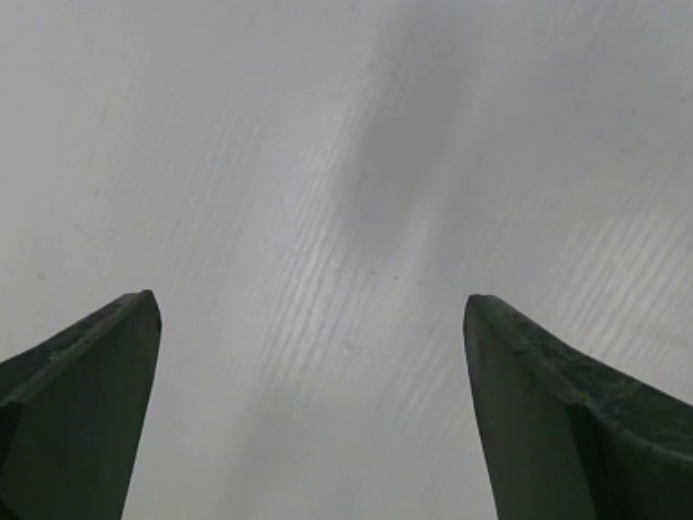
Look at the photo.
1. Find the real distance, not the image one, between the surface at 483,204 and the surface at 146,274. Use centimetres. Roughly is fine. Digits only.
13
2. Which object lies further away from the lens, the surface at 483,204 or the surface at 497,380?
surface at 483,204
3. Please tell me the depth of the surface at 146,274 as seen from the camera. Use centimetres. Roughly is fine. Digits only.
27
